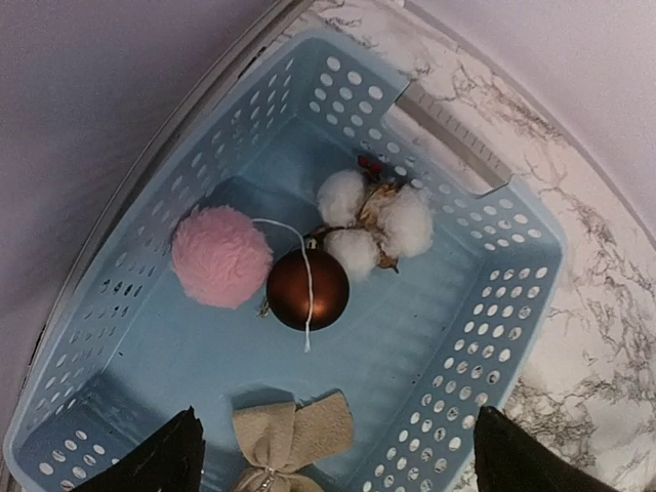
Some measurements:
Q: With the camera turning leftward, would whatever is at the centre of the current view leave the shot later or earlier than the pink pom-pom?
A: Earlier.
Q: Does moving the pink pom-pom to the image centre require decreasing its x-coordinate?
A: No.
